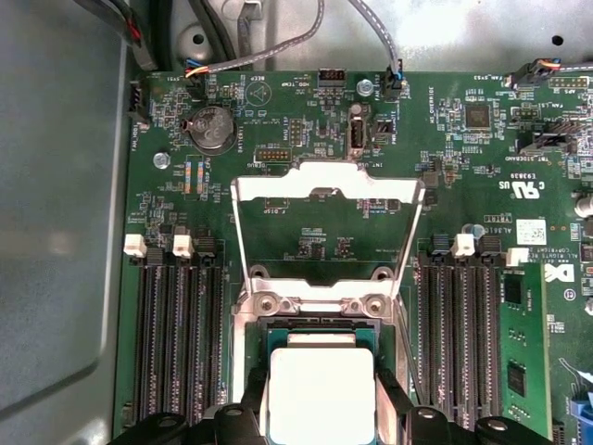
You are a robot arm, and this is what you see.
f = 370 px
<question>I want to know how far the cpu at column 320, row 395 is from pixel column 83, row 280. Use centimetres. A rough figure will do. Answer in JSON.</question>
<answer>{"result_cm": 10}</answer>
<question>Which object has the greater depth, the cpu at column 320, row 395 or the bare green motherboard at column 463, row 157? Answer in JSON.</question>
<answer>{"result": "bare green motherboard"}</answer>
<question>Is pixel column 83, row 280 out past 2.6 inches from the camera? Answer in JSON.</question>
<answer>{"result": true}</answer>
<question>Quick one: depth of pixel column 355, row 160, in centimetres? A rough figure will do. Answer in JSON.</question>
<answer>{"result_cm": 17}</answer>
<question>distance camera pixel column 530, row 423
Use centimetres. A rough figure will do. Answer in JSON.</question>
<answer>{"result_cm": 13}</answer>
